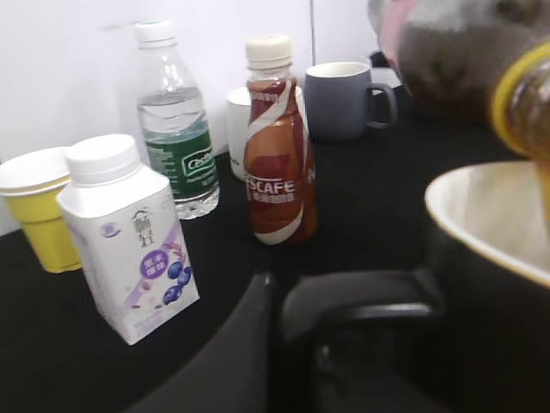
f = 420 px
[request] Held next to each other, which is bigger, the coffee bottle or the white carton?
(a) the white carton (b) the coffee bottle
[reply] b
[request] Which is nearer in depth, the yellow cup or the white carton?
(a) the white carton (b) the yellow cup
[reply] a
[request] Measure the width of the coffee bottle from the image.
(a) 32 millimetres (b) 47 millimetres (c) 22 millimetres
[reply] b
